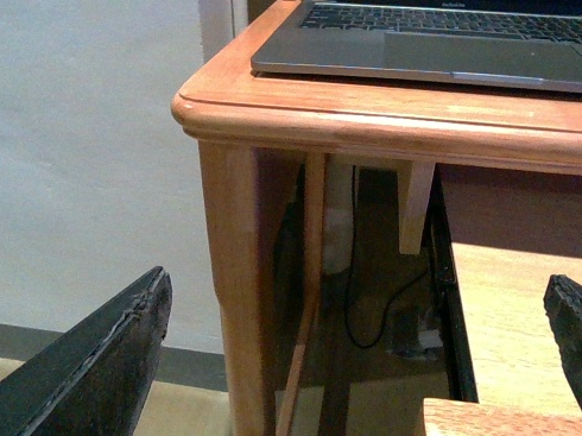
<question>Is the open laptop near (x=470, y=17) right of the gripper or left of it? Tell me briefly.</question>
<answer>Right, no doubt.</answer>
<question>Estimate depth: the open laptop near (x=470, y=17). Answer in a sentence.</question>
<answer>It's 45.2 centimeters away.</answer>
